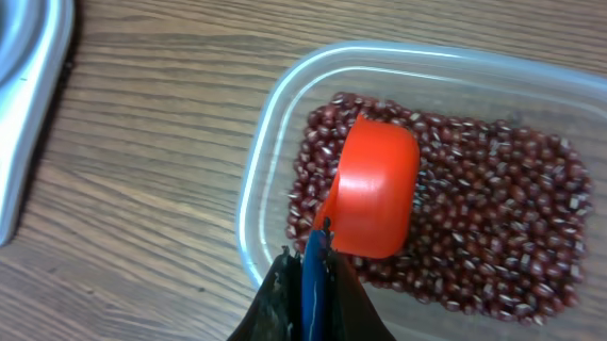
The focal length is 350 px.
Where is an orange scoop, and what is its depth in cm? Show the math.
Pixel: (366, 204)
Edges: (335, 177), (411, 203)
Size in the image = sqrt((411 - 335)^2 + (203 - 177)^2) = 80 px
Real size: about 3.3 cm
Depth = focal length * real size / size in the image = 350 * 3.3 / 80 = 14.4 cm
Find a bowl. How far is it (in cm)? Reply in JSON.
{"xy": [455, 81], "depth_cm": 13.9}
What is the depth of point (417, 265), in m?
0.17
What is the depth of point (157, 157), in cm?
22.9
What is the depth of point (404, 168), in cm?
13.8
